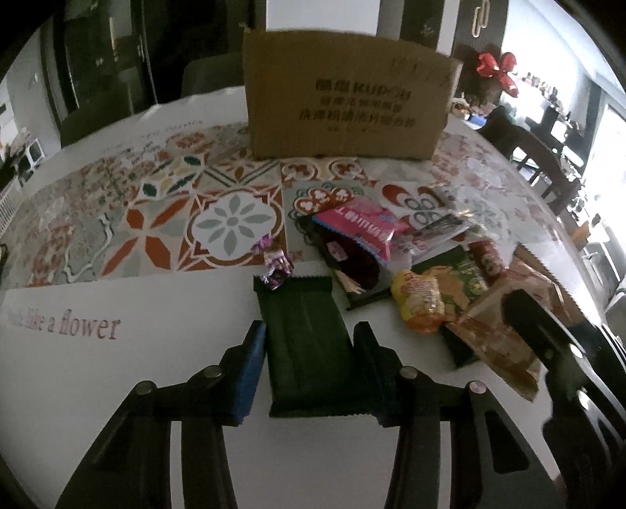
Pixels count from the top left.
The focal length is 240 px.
Prompt: Find the distance between the patterned tile-print mat at <164, 219> and the camera.
Options: 203.1 cm | 43.1 cm | 19.9 cm | 93.5 cm
Response: 19.9 cm

Prompt: Estimate the distance that separates the purple-wrapped candy at <274, 264> and the dark green snack packet at <305, 352>.
Options: 4.2 cm | 6.3 cm
Response: 6.3 cm

Prompt: Work out how far the surface at <437, 326> is from the surface at <320, 277>.
Options: 56.1 cm | 15.6 cm | 29.6 cm | 8.2 cm
Response: 8.2 cm

Prompt: I want to know how far the surface at <413, 134> is from the camera.
Options: 6.3 cm | 23.8 cm | 12.3 cm | 46.1 cm
Response: 23.8 cm

Prompt: Tell me whether the yellow packet at <419, 302> is closer to the camera than the dark green snack packet at <305, 352>.
Options: Yes | No
Response: No

Prompt: How far apart are the yellow packet at <419, 302> and the patterned tile-print mat at <164, 219> in real space, point to point?
Options: 47.6 cm | 100.0 cm | 22.7 cm
Response: 22.7 cm

Prompt: Depth to the purple-wrapped candy at <274, 264>, please.
Options: 15.0 cm | 30.3 cm
Response: 15.0 cm

